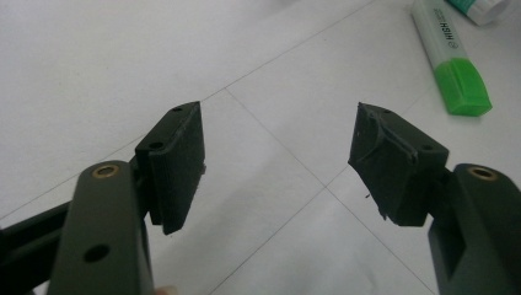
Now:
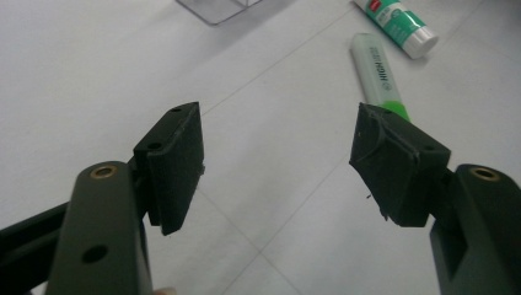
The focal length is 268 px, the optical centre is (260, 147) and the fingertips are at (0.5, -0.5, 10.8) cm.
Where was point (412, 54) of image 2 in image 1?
[478, 21]
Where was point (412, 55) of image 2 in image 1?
[478, 22]
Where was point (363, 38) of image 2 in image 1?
[425, 1]
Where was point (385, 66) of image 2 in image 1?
[450, 27]
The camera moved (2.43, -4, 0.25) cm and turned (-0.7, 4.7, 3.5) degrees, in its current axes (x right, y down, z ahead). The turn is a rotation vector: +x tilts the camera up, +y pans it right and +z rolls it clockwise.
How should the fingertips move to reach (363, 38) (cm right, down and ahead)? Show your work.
In image 1: (425, 1)
Lens distortion: small
With the camera's turn undone = (425, 1) rotated by (0.7, -4.7, -3.5) degrees = (388, -6)
Parallax in y = -6 - 38 = -44 px
Pixels from centre = -6 - 147 = -153 px
Depth = (focal length * move down - pixels from centre * move ahead) / parallax = (268 * (-4) - (-153) * 0.25) / (-44) = (-1072 - (-38.25)) / (-44) = -1033.75 / (-44) = 23.5 cm
Right of the camera = (x - centre x) * depth / focal length = (363 - 260) * 23.5 / 268 = 9.0 cm
Down from the camera = (y - centre y) * depth / focal length = (38 - 147) * 23.5 / 268 = -9.6 cm
From the fingertips = (right, down, depth) - fingertips = (9.0, -9.6, 23.5) - (0.5, -0.5, 10.8) = (8.5, -9.1, 12.7) cm
If I closed now, would that point be between the fingertips? no
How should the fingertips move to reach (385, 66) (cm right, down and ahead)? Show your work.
In image 1: (450, 27)
Lens distortion: small
With the camera's turn undone = (450, 27) rotated by (0.7, -4.7, -3.5) degrees = (412, 19)
Parallax in y = 19 - 66 = -47 px
Pixels from centre = 19 - 147 = -128 px
Depth = (focal length * move down - pixels from centre * move ahead) / parallax = (268 * (-4) - (-128) * 0.25) / (-47) = (-1072 - (-32)) / (-47) = -1040 / (-47) = 22.1 cm
Right of the camera = (x - centre x) * depth / focal length = (385 - 260) * 22.1 / 268 = 10.3 cm
Down from the camera = (y - centre y) * depth / focal length = (66 - 147) * 22.1 / 268 = -6.7 cm
From the fingertips = (right, down, depth) - fingertips = (10.3, -6.7, 22.1) - (0.5, -0.5, 10.8) = (9.8, -6.2, 11.3) cm
If I closed now, would that point be between the fingertips? no
